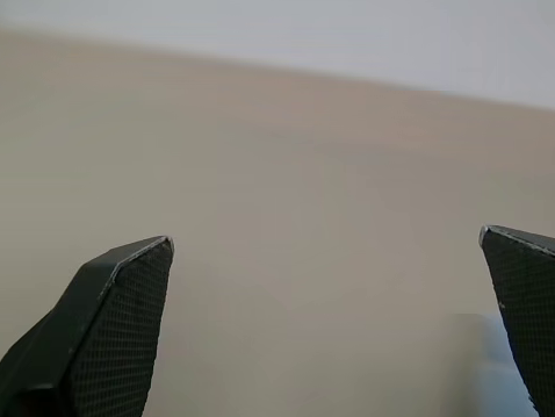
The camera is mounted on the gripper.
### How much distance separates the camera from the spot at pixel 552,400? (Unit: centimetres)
7 centimetres

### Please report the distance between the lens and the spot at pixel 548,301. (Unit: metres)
0.08 metres

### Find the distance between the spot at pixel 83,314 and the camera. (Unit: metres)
0.07 metres

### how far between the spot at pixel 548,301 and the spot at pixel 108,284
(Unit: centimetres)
7 centimetres

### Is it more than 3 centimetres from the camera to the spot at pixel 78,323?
yes

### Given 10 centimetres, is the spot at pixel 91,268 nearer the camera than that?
yes

